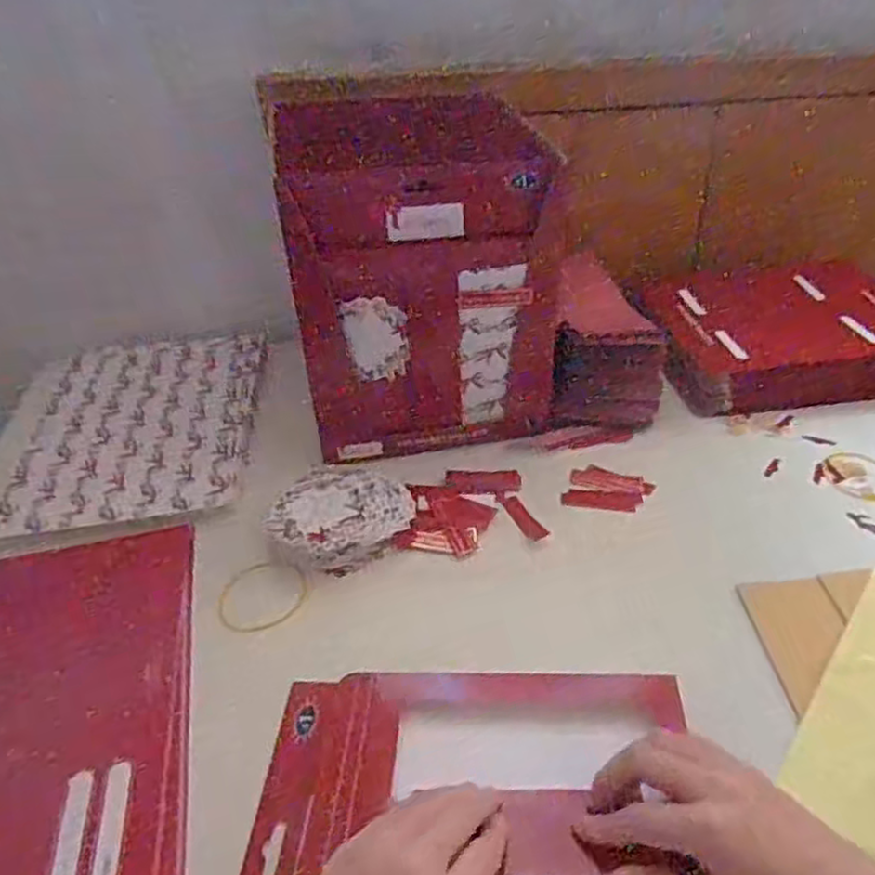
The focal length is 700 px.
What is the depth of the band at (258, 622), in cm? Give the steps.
Opposite edges: (218, 596), (308, 596)
True span ~ 6.3 cm
Apparent span = 308 - 218 = 90 px
Distance = focal length * true span / apparent span = 700 * 6.3 / 90 = 49.0 cm
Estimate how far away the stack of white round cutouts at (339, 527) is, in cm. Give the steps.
Opposite edges: (265, 518), (414, 518)
True span ~ 11.1 cm
Apparent span = 414 - 265 = 149 px
Distance = focal length * true span / apparent span = 700 * 11.1 / 149 = 52.1 cm
